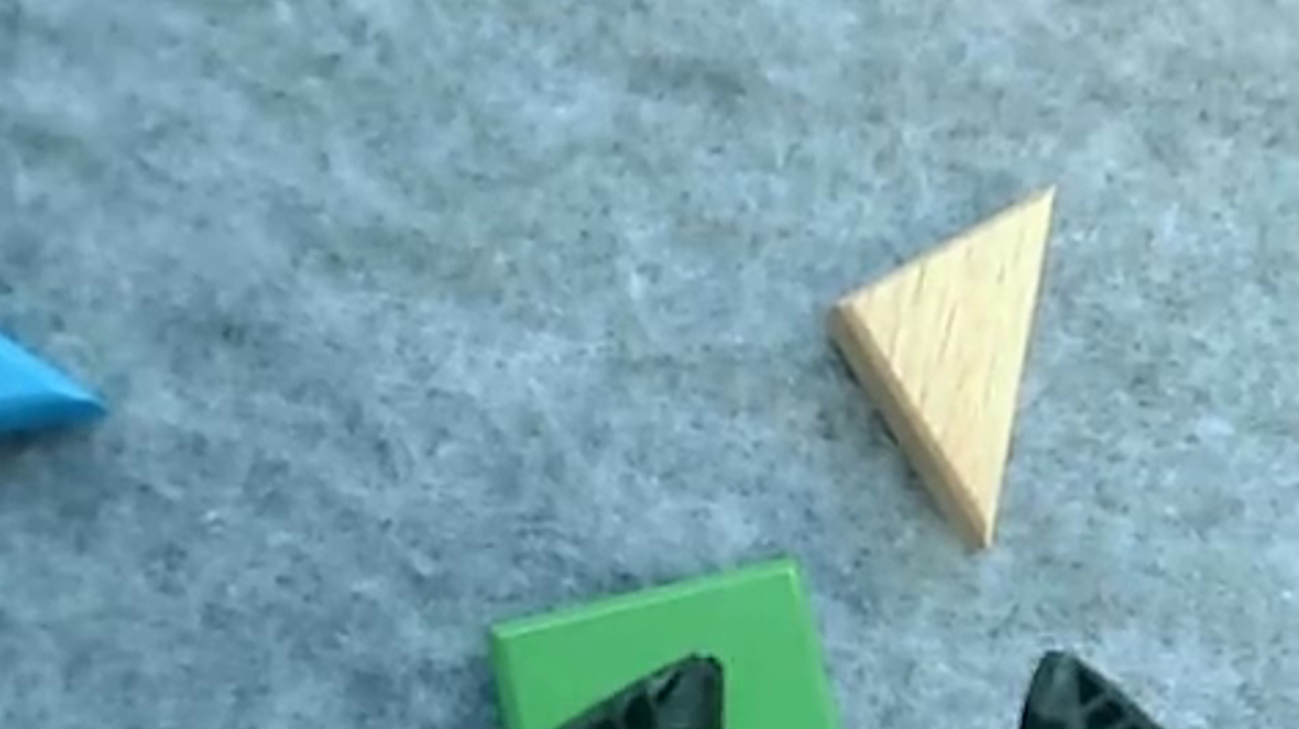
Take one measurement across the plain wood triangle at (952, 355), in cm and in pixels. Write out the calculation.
Real size ≈ 2.4 cm
Opposite edges: (831, 333), (1022, 369)
Size in pixels = sqrt((1022 - 831)^2 + (369 - 333)^2) = 194 px
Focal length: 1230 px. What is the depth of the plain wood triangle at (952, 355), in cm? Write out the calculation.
Depth = focal length * real size / size in pixels = 1230 * 2.4 / 194 = 15.2 cm
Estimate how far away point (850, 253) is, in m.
0.16
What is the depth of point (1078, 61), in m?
0.17
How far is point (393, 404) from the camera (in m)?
0.14
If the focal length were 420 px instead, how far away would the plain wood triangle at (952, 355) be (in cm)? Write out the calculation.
Depth = focal length * real size / size in pixels = 420 * 2.4 / 194 = 5.2 cm
